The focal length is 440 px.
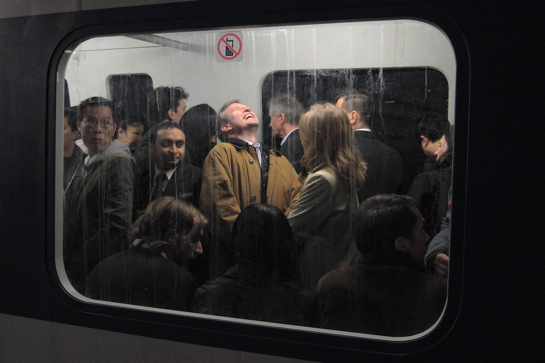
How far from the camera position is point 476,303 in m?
1.24

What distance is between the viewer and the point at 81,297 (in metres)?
1.73

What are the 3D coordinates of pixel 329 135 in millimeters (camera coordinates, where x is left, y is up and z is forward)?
(-181, 147, 1398)

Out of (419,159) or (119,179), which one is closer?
(419,159)

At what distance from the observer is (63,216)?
5.73 ft

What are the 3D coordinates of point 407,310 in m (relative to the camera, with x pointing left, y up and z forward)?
(-0.42, -0.40, 1.35)

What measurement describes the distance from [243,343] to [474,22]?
1.21 m

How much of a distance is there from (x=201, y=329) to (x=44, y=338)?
28.5 inches

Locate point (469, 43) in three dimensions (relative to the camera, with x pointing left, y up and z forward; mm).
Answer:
(-549, 384, 1217)

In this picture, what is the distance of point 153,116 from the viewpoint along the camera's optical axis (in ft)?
5.19

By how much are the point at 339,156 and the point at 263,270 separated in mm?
464

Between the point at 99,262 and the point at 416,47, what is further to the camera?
the point at 99,262

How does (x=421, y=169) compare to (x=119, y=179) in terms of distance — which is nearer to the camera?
(x=421, y=169)

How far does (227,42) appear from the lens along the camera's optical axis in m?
1.47

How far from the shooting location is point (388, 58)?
130 cm

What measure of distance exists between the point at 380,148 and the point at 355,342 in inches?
23.6

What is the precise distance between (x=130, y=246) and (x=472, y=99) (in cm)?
127

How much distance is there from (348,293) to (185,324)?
59 centimetres

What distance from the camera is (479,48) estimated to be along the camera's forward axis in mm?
1211

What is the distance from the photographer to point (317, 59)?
1370 millimetres

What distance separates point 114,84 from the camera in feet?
5.35
